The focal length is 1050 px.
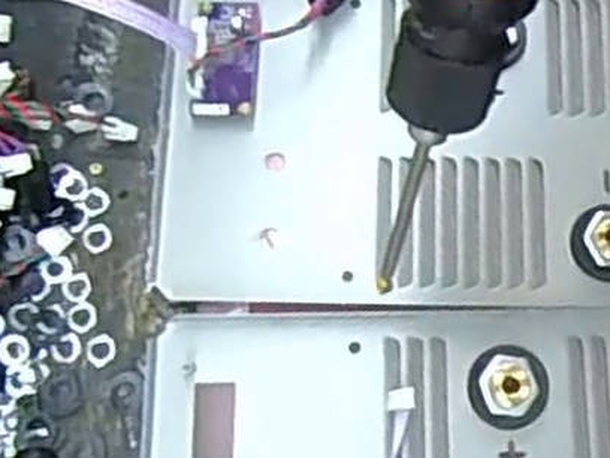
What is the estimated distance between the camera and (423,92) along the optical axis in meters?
0.287

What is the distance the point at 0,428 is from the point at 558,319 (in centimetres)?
27.2

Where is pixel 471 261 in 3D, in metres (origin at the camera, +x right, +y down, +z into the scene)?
(0.084, 0.016, 0.527)

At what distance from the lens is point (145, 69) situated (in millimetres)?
562

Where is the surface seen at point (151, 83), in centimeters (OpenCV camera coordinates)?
(-8.1, -7.8, 56.1)

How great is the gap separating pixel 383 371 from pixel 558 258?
0.340 feet

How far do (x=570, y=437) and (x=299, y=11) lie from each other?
0.838 ft

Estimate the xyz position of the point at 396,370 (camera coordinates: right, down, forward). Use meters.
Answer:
(0.044, 0.066, 0.509)

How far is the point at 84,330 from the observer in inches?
21.11

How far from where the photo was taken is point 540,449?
1.655ft

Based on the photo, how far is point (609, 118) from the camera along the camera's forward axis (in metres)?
0.537

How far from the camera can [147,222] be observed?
1.806 ft

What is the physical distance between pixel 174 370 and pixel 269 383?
0.046 meters

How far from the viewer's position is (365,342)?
52.0 cm

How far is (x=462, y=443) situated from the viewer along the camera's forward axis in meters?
0.507

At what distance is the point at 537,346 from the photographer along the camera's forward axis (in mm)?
514
